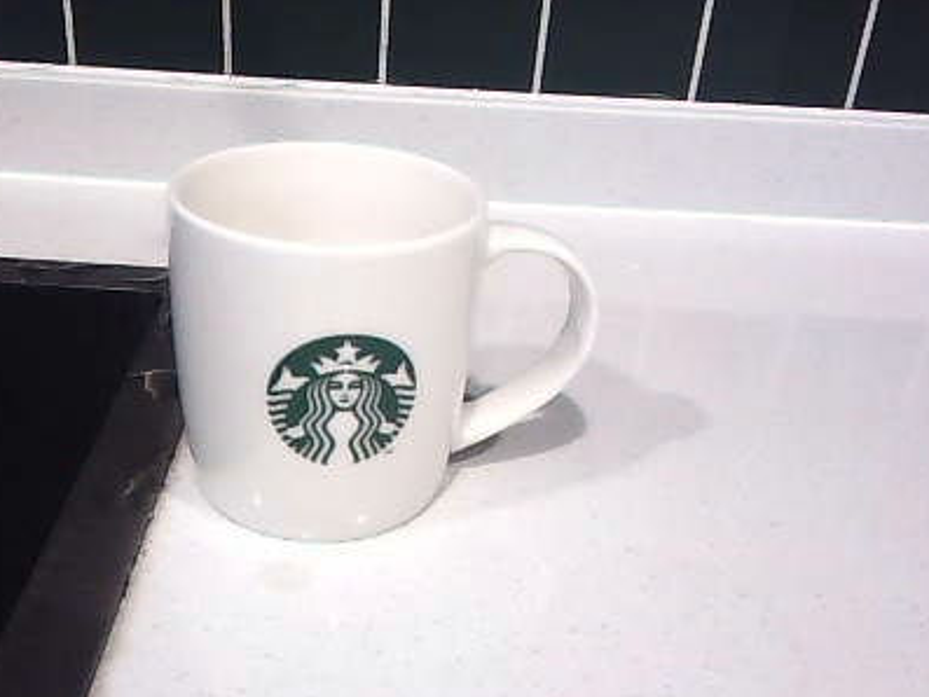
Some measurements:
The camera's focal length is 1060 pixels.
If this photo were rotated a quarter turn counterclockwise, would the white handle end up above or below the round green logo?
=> Above.
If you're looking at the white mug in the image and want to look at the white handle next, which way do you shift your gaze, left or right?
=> Right.
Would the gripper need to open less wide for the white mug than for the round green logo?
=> No.
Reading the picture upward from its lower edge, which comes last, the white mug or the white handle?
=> The white mug.
